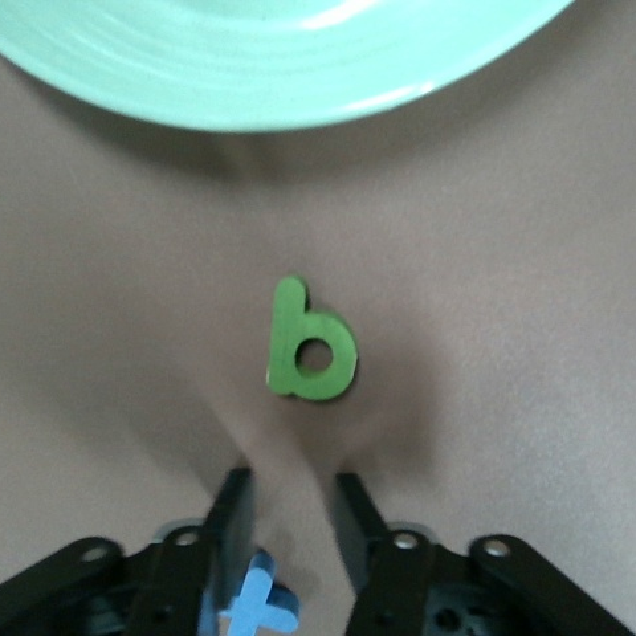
Compared with the jaws, the green plate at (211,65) is off to the left.
Per the wrist feed, pointing the jaws at the green plate needs a move up.
